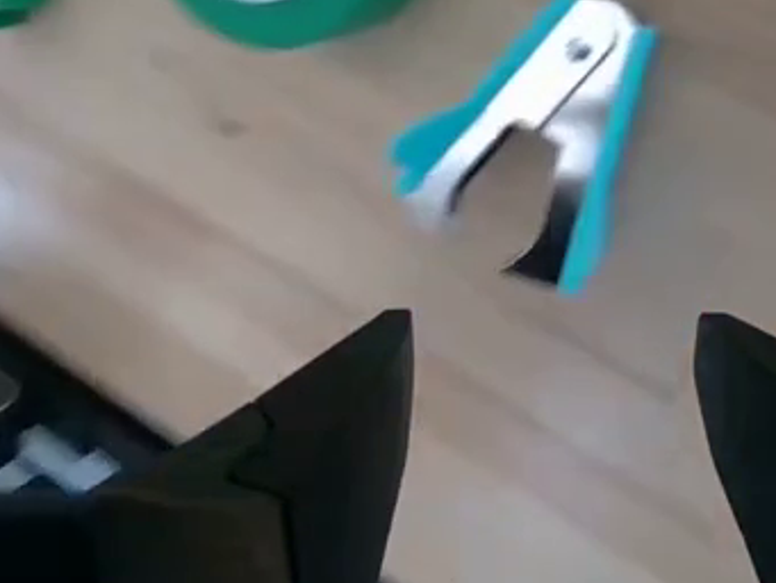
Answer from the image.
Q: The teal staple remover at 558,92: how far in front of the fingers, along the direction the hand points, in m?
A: 0.042
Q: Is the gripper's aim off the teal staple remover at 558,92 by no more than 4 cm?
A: Yes.
